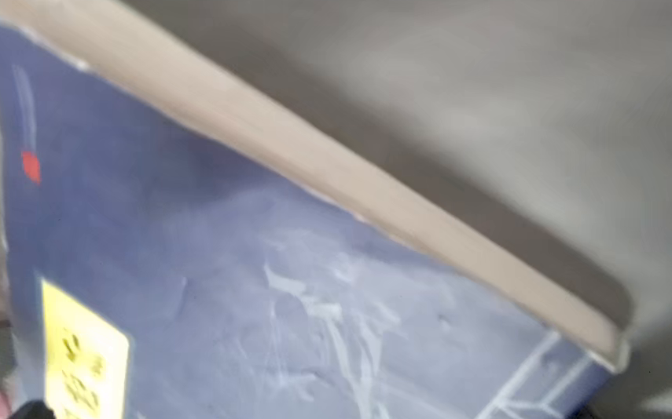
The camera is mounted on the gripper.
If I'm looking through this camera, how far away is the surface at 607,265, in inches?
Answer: 3.2 in
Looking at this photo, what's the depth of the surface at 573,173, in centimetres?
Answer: 7.7 cm
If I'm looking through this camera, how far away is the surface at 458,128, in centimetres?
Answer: 8.2 cm
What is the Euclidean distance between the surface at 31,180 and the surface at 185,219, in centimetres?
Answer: 4.4 cm
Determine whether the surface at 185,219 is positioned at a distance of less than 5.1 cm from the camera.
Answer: no
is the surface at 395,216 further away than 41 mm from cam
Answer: yes
